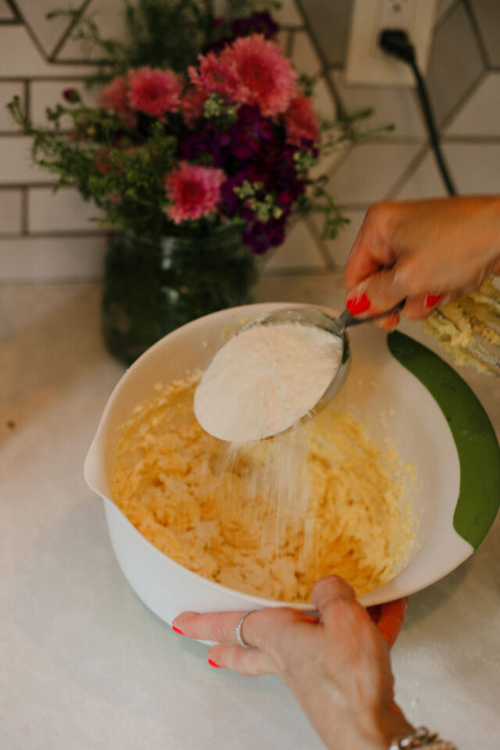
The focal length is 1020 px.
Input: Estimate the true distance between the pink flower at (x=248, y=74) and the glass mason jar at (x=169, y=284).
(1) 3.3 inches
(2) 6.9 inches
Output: (2) 6.9 inches
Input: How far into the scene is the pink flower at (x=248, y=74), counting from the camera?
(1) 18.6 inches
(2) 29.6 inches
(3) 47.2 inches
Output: (2) 29.6 inches
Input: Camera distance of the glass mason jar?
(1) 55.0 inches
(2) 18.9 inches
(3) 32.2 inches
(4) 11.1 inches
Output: (3) 32.2 inches
